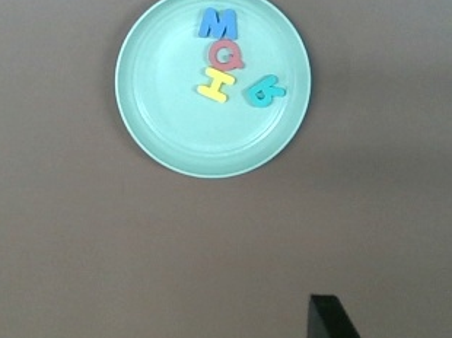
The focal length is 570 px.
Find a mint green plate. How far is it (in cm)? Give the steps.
Pixel: (197, 136)
Edge pixels: (115, 81), (309, 81)
Size in pixels = 309 - 115 = 194 px
Actual size: about 19.9 cm
Depth = focal length * actual size / size in pixels = 570 * 19.9 / 194 = 58.5 cm
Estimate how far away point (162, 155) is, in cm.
60.2
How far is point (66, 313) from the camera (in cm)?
66.4
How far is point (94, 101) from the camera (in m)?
0.612
